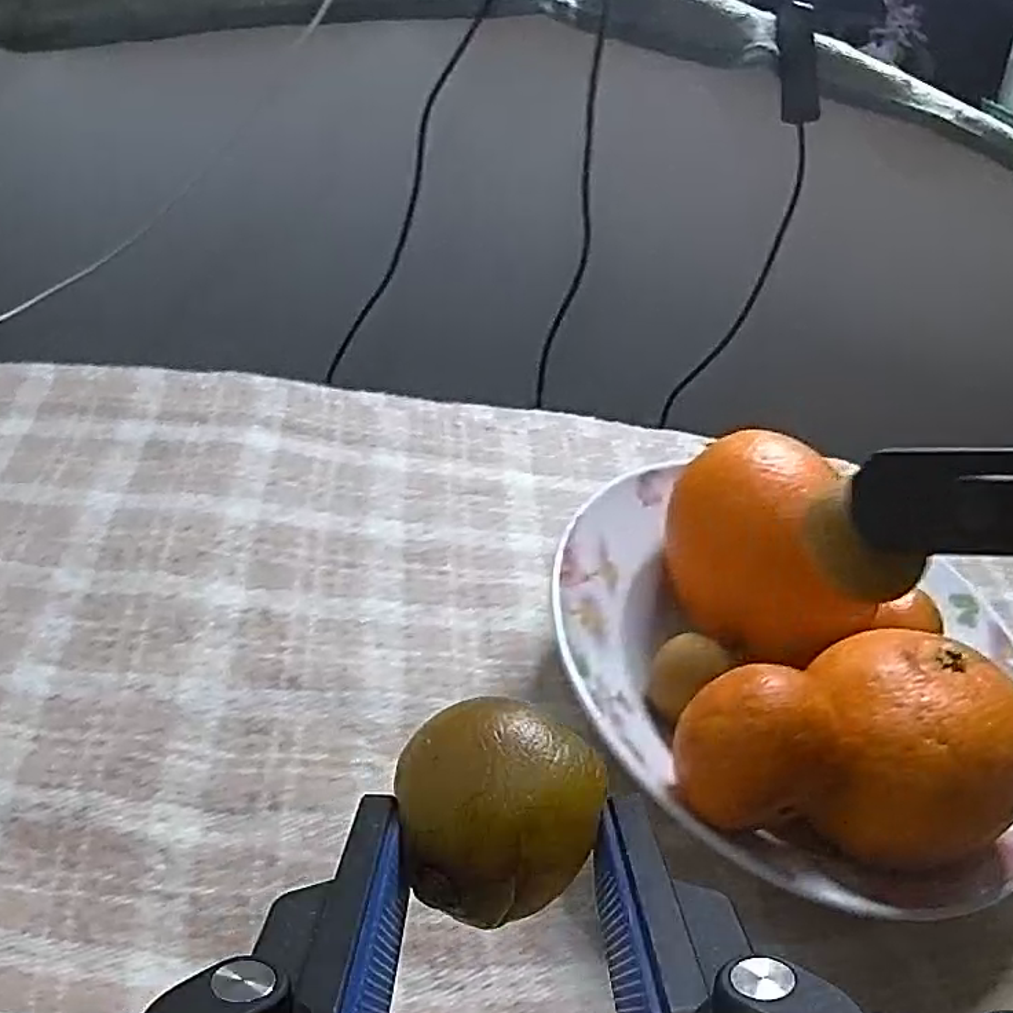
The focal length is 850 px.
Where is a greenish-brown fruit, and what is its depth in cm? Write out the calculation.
Location: (500, 796)
Opposite edges: (442, 910), (540, 713)
Size in the image = sqrt((540 - 442)^2 + (910 - 713)^2) = 220 px
Real size: about 3.1 cm
Distance from the camera = focal length * real size / size in the image = 850 * 3.1 / 220 = 12.0 cm
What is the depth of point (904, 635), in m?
0.21
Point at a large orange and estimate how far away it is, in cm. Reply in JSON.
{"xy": [928, 728], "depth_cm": 18.0}
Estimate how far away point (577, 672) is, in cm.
21.0
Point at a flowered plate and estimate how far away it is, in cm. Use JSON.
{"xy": [614, 610], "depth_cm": 24.7}
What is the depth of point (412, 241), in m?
0.43
